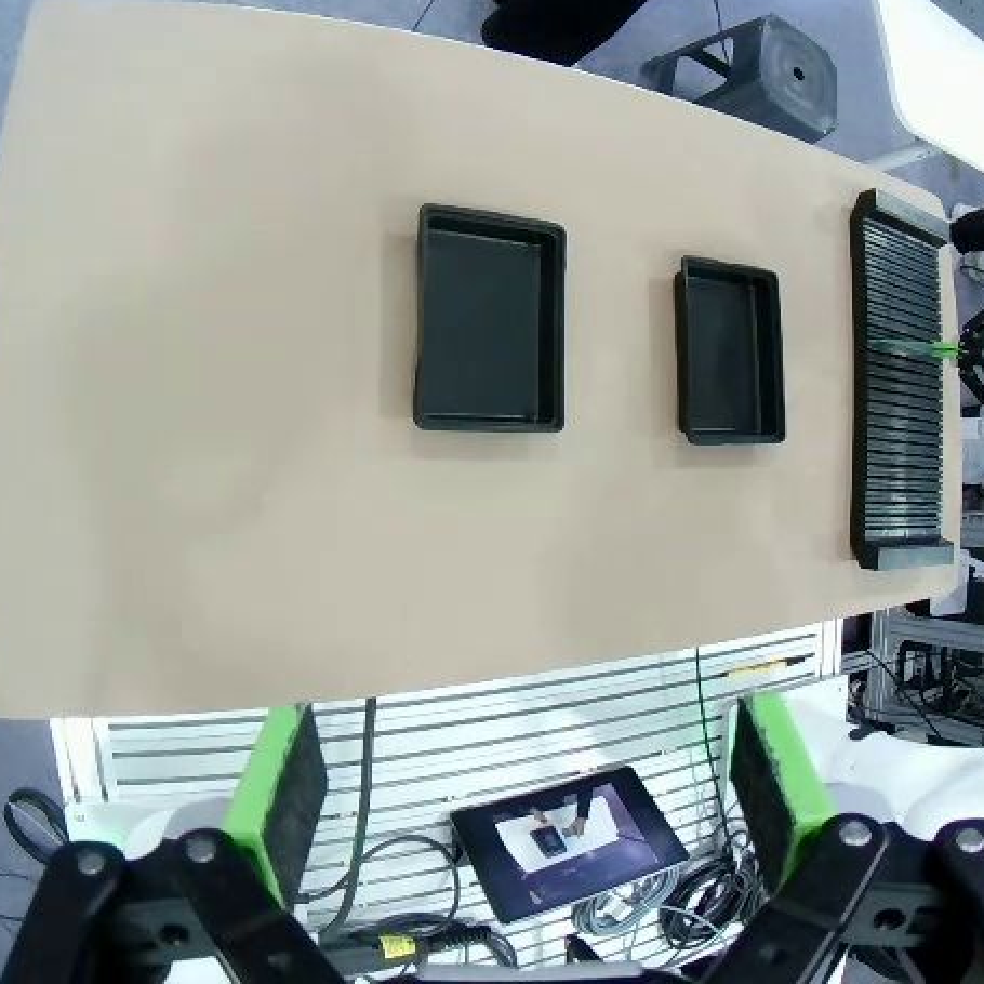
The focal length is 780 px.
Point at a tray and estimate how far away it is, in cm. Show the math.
Pixel: (492, 271)
Opposite edges: (488, 430), (491, 215)
Span in the image = sqrt((491 - 488)**2 + (430 - 215)**2) = 215 px
True span ~ 18.8 cm
Distance = focal length * true span / span in the image = 780 * 18.8 / 215 = 68.2 cm
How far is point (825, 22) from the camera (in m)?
2.186
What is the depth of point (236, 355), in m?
0.579
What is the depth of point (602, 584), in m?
0.742
